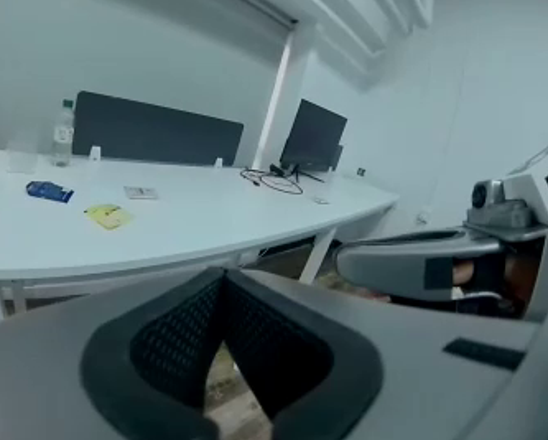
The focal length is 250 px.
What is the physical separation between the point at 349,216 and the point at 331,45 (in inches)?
48.94

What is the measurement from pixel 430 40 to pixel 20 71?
2807 millimetres

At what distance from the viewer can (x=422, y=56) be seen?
1741 millimetres

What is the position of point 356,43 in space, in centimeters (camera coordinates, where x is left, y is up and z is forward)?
(-74.8, 138.6, 171.2)

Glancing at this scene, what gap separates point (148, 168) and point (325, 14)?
1.500m

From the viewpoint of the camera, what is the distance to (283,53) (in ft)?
4.787

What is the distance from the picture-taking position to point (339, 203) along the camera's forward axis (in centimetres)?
130.8

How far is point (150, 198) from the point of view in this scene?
2.183 ft

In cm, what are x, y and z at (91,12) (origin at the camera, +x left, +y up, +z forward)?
(73.8, 82.8, 60.6)

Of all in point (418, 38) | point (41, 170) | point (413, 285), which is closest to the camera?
point (413, 285)

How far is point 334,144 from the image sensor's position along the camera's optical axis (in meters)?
1.669

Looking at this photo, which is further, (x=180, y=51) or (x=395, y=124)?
(x=395, y=124)

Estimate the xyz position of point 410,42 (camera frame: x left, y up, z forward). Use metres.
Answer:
(-1.288, 1.448, 1.751)

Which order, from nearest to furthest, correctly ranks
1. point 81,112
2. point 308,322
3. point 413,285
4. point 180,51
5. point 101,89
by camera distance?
point 308,322 < point 413,285 < point 81,112 < point 101,89 < point 180,51

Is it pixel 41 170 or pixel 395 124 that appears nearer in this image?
pixel 41 170

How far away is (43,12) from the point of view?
476mm

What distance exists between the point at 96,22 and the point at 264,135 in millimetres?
1247

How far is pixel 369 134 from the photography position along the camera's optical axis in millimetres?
2135

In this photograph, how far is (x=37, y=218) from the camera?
37.8cm

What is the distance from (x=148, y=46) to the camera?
0.861 metres

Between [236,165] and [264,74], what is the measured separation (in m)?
0.636

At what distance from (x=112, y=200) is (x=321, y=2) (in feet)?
5.707

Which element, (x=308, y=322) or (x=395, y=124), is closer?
(x=308, y=322)
